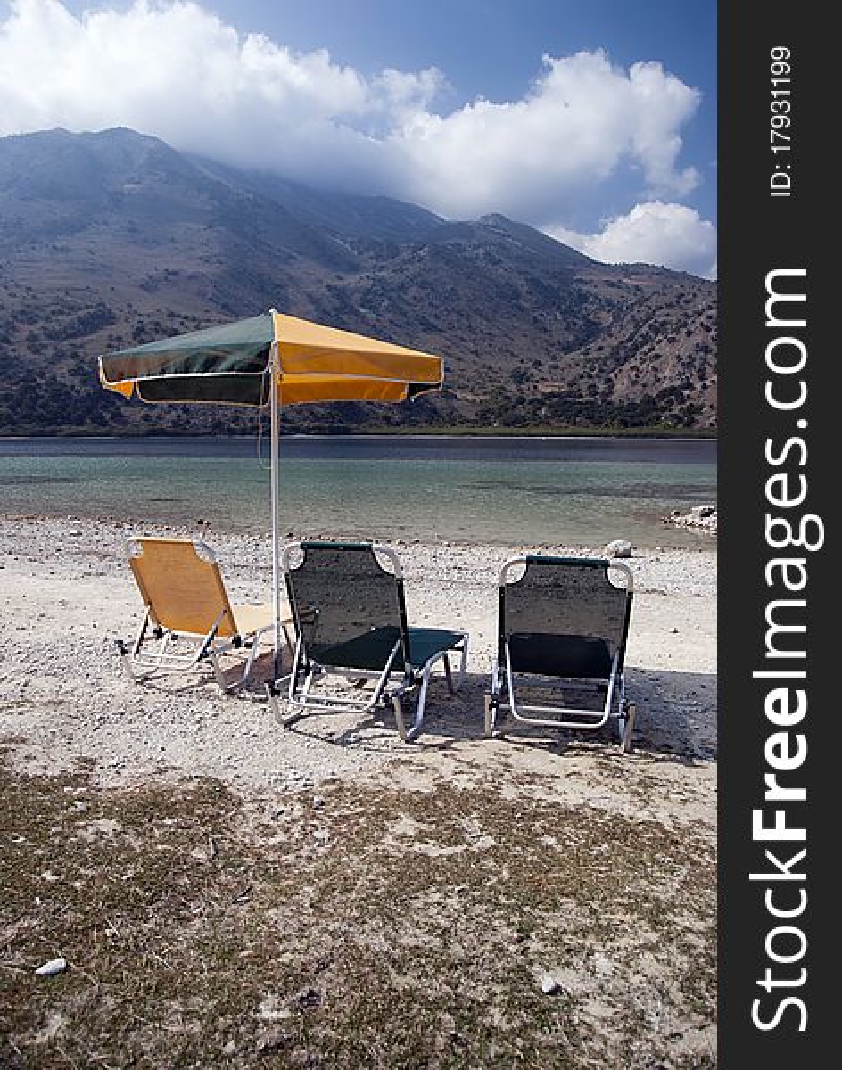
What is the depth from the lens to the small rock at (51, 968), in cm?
277.1
